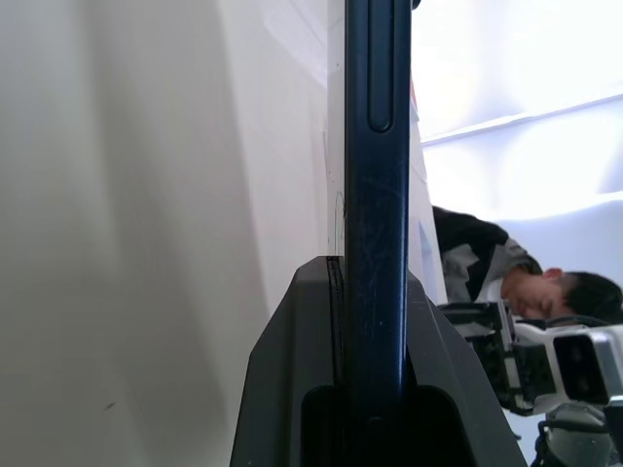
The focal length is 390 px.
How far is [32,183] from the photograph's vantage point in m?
0.092

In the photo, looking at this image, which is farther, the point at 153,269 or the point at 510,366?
the point at 510,366

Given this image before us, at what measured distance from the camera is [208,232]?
14.9cm

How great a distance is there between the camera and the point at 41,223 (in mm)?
92

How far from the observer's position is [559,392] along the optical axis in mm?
247

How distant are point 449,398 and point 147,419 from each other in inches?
3.45

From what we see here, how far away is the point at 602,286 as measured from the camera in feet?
2.736

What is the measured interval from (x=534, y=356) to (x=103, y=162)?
277 mm

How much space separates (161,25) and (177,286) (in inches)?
3.93

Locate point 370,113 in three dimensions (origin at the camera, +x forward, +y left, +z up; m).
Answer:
(0.059, -0.009, 0.019)

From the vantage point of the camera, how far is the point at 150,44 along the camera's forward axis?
0.138 m

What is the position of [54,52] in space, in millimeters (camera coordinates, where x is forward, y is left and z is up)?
(103, 70, 50)

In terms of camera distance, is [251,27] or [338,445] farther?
[251,27]

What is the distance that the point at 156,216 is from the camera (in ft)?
0.411

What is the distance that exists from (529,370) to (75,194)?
0.282 m

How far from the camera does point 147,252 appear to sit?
11.9 cm

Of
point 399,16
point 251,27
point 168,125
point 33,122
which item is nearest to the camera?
point 399,16

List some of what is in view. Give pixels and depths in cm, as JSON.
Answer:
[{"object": "person", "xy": [546, 292], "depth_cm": 89.8}]
